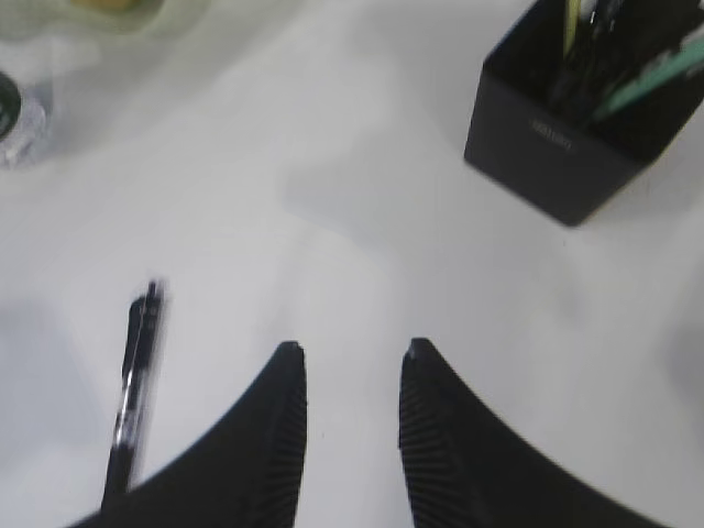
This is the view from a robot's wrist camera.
Does the black pen appear on the left or right relative to the tool tip? left
Quick one: fingertip distance to the pen holder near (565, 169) in centimeters? Just the number. 16.0
how far forward along the gripper's axis is the black pen relative to the finger tips
Answer in centimeters. Just the number. 16.5
